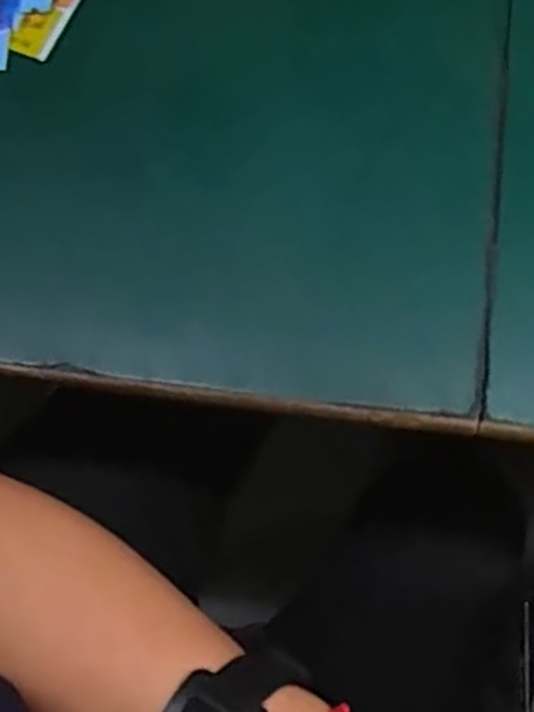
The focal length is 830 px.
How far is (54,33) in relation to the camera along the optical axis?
44.6 centimetres

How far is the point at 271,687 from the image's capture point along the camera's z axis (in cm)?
31.4

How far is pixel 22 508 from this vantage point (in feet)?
1.20

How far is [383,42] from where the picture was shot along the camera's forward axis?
0.47 meters

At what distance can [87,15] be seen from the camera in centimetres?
46.1

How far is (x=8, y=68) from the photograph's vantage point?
44.4cm

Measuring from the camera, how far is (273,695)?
0.31 metres
